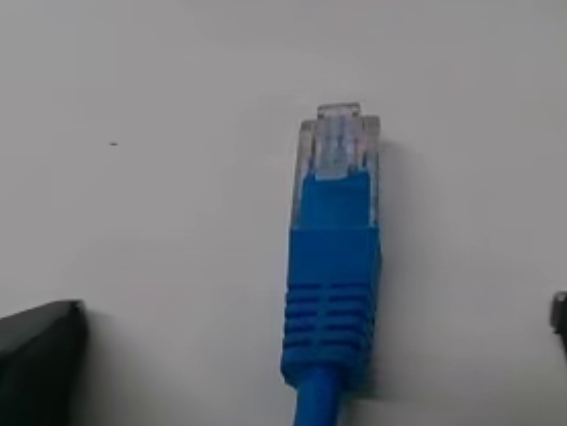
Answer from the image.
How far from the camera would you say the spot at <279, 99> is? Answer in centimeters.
12.9 centimeters.

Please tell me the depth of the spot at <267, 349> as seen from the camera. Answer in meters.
0.103 meters.

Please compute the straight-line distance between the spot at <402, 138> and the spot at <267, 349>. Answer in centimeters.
4.2 centimeters.

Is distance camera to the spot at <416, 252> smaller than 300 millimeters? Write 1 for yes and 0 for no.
1

